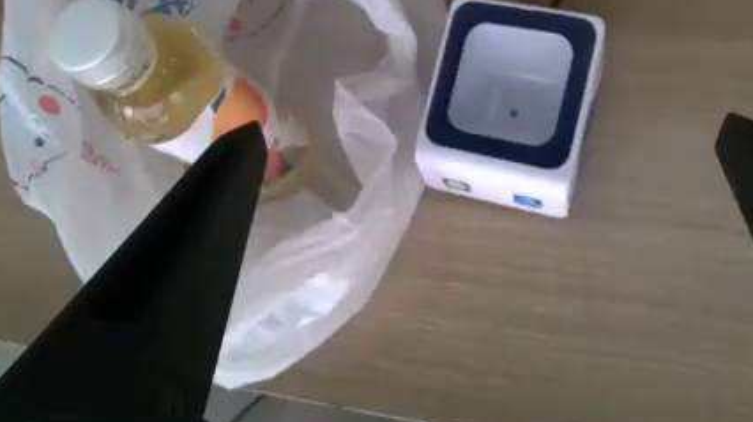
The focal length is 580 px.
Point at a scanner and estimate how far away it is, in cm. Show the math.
Location: (511, 108)
Edges: (487, 200), (531, 6)
Apparent size = sqrt((531 - 487)**2 + (200 - 6)**2) = 199 px
Physical size ~ 11.7 cm
Depth = focal length * physical size / apparent size = 580 * 11.7 / 199 = 34.1 cm
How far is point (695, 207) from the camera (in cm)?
34.5
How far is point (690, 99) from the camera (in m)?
0.364
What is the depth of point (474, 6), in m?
0.336
